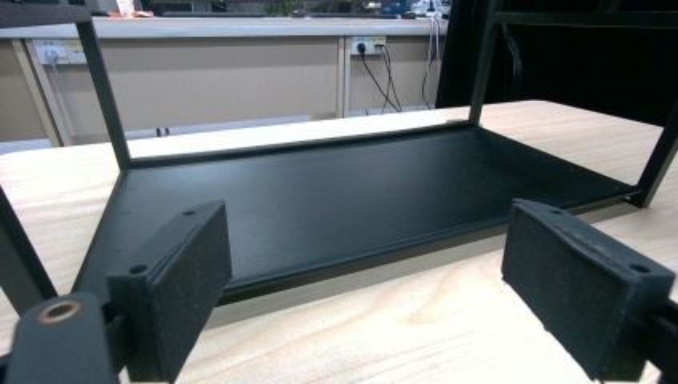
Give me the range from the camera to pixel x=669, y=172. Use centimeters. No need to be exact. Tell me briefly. Pixel x=669, y=172 sits 35 cm from the camera.
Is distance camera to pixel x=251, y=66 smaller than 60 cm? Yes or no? no
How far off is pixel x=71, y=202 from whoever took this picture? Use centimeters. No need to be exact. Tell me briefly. The depth of pixel x=71, y=202 is 28 cm.
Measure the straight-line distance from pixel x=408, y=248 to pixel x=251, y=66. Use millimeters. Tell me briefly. Taking depth into account, pixel x=408, y=248 and pixel x=251, y=66 are 1304 mm apart.
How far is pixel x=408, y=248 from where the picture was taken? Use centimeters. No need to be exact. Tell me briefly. The camera sees pixel x=408, y=248 at a depth of 21 cm.
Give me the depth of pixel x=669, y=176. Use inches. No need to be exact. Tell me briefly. The estimated depth of pixel x=669, y=176 from the camera is 13 in.
